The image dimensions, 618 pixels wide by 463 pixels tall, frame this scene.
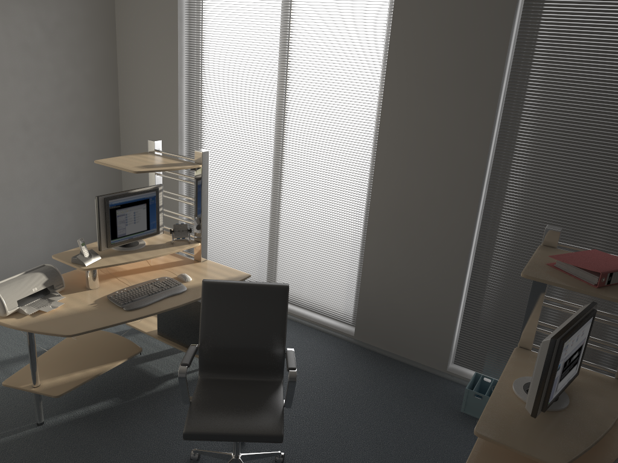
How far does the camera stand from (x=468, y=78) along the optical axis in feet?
11.4

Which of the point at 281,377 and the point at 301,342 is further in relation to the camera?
the point at 301,342

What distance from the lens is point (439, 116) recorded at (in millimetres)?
3653

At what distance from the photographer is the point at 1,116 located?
434 centimetres

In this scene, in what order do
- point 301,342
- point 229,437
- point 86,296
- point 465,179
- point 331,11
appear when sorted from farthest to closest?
point 301,342 > point 331,11 > point 465,179 > point 86,296 > point 229,437

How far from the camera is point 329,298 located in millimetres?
4598

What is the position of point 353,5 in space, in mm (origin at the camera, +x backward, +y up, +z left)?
(-3966, 1679, -333)

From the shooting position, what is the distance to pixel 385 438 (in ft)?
11.2

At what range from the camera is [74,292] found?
3397 mm

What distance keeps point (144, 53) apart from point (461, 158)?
3087 millimetres

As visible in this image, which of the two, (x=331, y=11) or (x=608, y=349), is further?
(x=331, y=11)

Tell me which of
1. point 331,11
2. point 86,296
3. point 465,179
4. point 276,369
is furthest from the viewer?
point 331,11

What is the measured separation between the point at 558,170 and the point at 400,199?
3.53 feet

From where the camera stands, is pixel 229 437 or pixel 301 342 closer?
pixel 229 437

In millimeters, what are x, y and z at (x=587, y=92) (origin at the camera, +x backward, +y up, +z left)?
(-3218, 836, -1675)

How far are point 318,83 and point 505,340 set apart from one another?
2.37 metres

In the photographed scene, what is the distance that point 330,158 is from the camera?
4254mm

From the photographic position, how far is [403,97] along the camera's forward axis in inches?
148

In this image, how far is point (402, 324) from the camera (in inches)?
166

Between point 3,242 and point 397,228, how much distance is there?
132 inches

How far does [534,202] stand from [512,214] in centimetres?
17

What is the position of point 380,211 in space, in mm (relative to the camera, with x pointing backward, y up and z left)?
(-4063, 153, -543)

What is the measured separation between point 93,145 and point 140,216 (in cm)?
185
